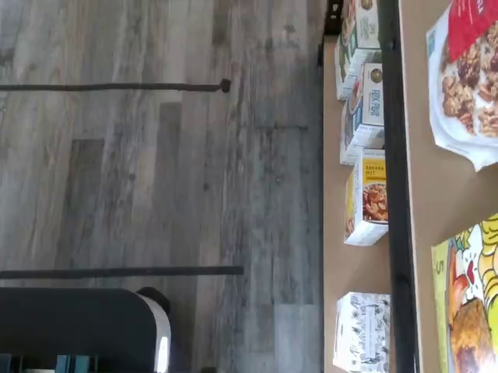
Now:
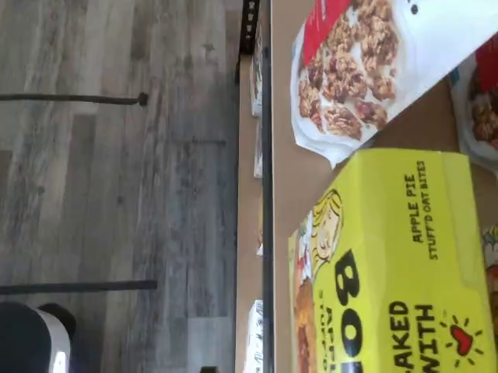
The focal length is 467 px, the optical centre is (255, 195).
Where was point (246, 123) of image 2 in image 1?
[330, 107]
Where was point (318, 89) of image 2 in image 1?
[472, 88]
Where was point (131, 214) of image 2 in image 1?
[217, 201]
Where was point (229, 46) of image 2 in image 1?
[310, 27]
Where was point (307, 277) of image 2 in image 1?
[476, 297]
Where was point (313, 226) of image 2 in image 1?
[484, 244]
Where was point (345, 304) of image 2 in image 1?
out of view
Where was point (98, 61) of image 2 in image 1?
[181, 49]
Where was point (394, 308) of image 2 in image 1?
out of view
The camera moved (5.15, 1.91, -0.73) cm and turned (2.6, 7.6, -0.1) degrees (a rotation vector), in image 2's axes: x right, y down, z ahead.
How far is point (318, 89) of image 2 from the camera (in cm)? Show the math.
Match in image 1: (472, 88)
Lens distortion: small
Without the rotation = (472, 88) rotated by (-2.6, -7.6, 0.1) degrees = (399, 115)
Shift in x = 399 - 318 = 81 px
Pixels from centre = 399 - 255 = 144 px
Depth = (focal length * move right - pixels from centre * move ahead) / shift = (467 * 5.15 - 144 * (-0.73)) / 81 = (2405.05 - (-105.12)) / 81 = 2510.17 / 81 = 31.0 cm
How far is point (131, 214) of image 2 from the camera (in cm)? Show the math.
Match in image 1: (217, 201)
Lens distortion: small
Without the rotation = (217, 201) rotated by (-2.6, -7.6, 0.1) degrees = (153, 222)
Shift in x = 153 - 131 = 22 px
Pixels from centre = 153 - 255 = -102 px
Depth = (focal length * move right - pixels from centre * move ahead) / shift = (467 * 5.15 - (-102) * (-0.73)) / 22 = (2405.05 - 74.46) / 22 = 2330.59 / 22 = 105.9 cm
